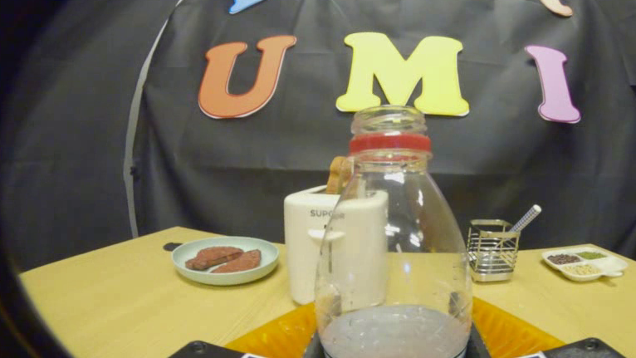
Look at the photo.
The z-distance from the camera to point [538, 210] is 284 millimeters.
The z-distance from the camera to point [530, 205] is 545 millimeters.
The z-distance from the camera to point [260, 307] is 305 millimeters.
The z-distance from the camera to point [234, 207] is 725 millimeters.
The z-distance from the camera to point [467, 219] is 582 millimeters.
